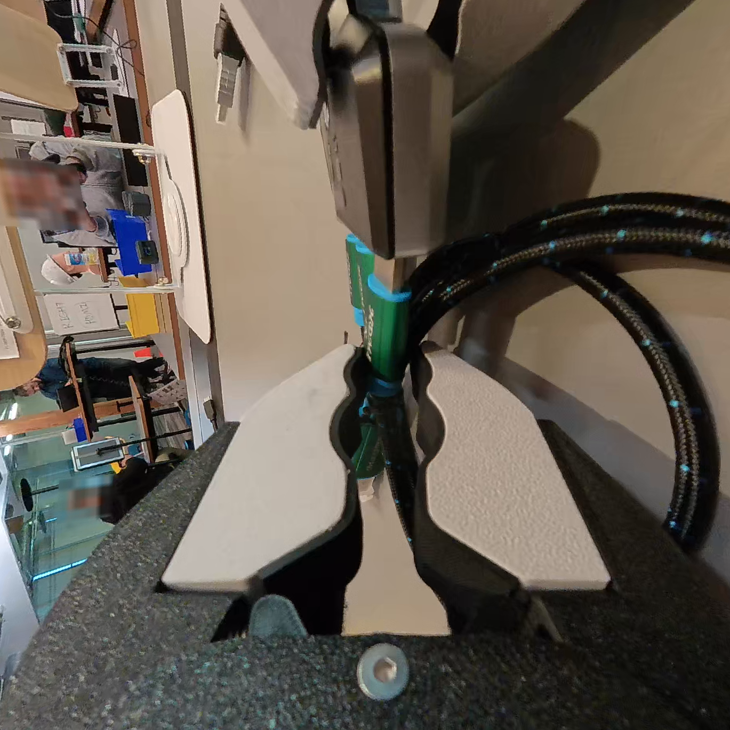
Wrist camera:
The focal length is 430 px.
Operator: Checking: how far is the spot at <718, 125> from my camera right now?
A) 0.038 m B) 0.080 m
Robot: B) 0.080 m
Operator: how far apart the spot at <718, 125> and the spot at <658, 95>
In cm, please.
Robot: 1.4 cm
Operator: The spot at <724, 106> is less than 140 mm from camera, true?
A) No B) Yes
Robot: B) Yes
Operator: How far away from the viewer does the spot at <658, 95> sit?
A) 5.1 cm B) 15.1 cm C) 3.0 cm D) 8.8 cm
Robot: D) 8.8 cm
